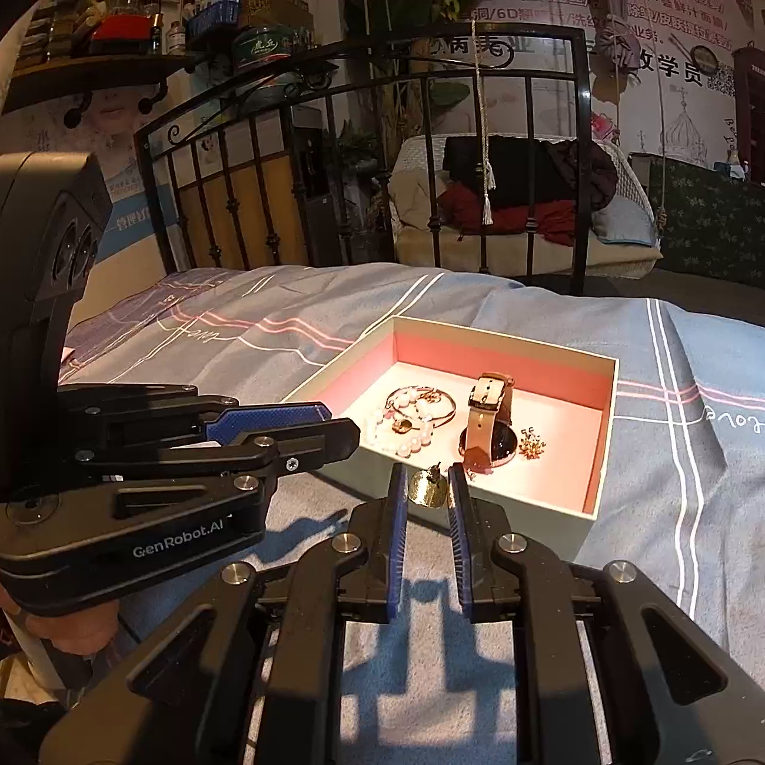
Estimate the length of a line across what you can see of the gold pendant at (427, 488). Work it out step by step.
Real span ≈ 1.4 cm
Edges: (427, 469), (427, 508)
Span in pixels = 508 - 469 = 39 px
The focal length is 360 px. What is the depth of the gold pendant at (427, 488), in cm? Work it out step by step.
Distance = focal length * real span / span in pixels = 360 * 1.4 / 39 = 12.9 cm
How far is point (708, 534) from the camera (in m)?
0.16
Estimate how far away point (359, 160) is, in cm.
191.6
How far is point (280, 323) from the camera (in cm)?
41.0
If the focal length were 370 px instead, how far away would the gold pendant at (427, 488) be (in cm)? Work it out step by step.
Distance = focal length * real span / span in pixels = 370 * 1.4 / 39 = 13.3 cm
